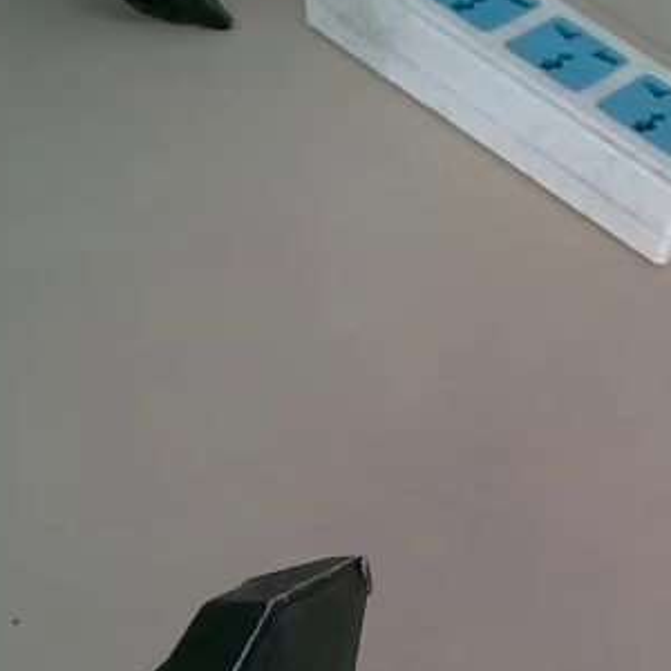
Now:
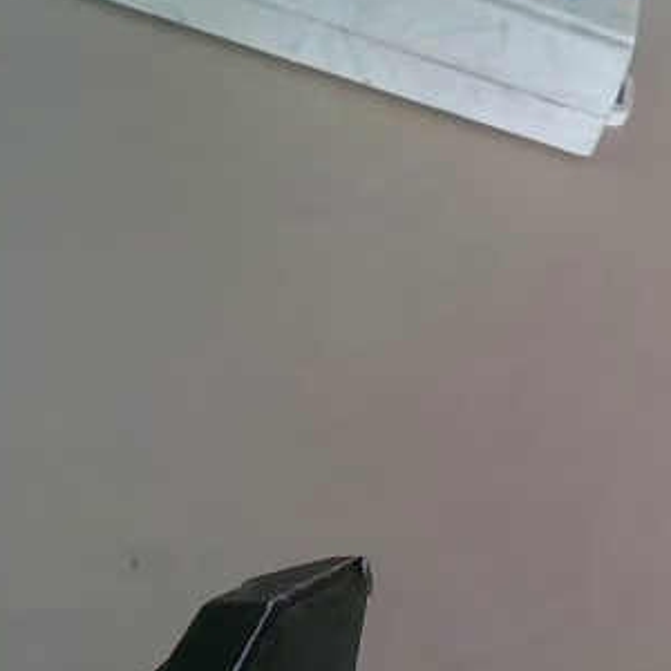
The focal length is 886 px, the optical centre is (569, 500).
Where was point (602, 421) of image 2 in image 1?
[618, 517]
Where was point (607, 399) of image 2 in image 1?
[622, 499]
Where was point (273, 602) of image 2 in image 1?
on the gripper
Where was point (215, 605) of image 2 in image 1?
on the gripper
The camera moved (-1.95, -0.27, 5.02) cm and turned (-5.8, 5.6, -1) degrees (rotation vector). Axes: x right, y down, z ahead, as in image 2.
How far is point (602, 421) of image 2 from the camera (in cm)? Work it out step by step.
In image 1: (618, 517)
Lens distortion: small
Without the rotation = (618, 517) rotated by (5.8, -5.6, 1) degrees = (532, 427)
Parallax in x = 532 - 602 = -70 px
Pixels from centre = 532 - 569 = -37 px
Depth = (focal length * move right - pixels from centre * move ahead) / parallax = (886 * (-1.95) - (-37) * 5.02) / (-70) = (-1727.7 - (-185.74)) / (-70) = -1541.96 / (-70) = 22.0 cm
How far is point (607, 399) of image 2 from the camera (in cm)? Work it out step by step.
In image 1: (622, 499)
Lens distortion: small
Without the rotation = (622, 499) rotated by (5.8, -5.6, 1) degrees = (536, 409)
Parallax in x = 536 - 607 = -71 px
Pixels from centre = 536 - 569 = -33 px
Depth = (focal length * move right - pixels from centre * move ahead) / parallax = (886 * (-1.95) - (-33) * 5.02) / (-71) = (-1727.7 - (-165.66)) / (-71) = -1562.04 / (-71) = 22.0 cm
